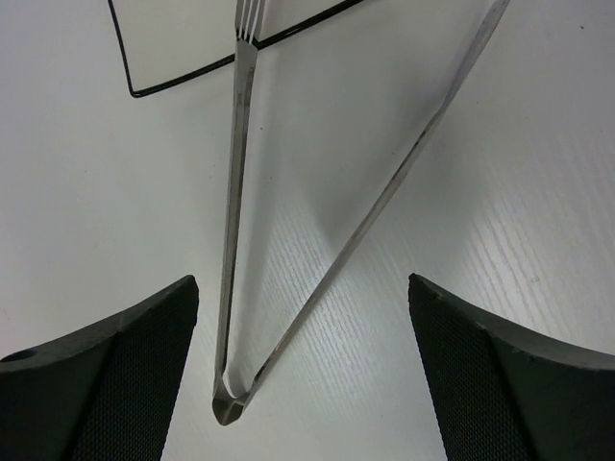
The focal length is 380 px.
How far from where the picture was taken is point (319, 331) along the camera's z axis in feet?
0.740

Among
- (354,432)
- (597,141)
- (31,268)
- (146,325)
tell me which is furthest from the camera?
(31,268)

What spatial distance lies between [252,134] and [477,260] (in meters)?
0.142

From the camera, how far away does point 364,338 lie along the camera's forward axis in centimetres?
21.8

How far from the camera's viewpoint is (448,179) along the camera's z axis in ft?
0.630

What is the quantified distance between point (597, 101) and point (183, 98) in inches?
8.55

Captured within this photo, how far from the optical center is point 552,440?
0.065 metres

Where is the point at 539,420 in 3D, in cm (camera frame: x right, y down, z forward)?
(4.2, 3.4, 6.6)

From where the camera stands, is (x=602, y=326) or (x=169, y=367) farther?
(x=602, y=326)

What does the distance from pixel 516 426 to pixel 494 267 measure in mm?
133

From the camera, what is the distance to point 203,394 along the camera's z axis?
0.258 metres

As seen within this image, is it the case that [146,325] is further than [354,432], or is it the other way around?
[354,432]

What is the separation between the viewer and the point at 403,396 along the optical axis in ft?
0.711

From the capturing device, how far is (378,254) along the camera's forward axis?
0.209 meters

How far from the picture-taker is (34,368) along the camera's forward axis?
63mm

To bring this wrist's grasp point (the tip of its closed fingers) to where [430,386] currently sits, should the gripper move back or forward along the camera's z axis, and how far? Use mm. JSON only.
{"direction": "back", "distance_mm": 26}

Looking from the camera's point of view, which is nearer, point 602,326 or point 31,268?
point 602,326

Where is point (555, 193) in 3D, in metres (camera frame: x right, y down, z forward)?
(0.120, -0.018, 0.179)

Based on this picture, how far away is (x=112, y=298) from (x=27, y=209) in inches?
3.82

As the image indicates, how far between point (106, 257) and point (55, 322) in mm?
79

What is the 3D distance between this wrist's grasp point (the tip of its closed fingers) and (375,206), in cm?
7.7

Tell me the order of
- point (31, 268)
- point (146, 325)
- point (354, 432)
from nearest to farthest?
point (146, 325) → point (354, 432) → point (31, 268)

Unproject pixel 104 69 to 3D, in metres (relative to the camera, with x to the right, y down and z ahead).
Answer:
(-0.132, -0.106, 0.243)

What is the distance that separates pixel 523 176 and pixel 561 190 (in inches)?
0.72

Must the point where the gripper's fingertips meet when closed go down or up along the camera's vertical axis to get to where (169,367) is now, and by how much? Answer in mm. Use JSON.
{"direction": "down", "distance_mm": 22}

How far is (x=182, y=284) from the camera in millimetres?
135

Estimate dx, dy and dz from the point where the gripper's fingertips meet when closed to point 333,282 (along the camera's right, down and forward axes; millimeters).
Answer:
(18, 9, 69)
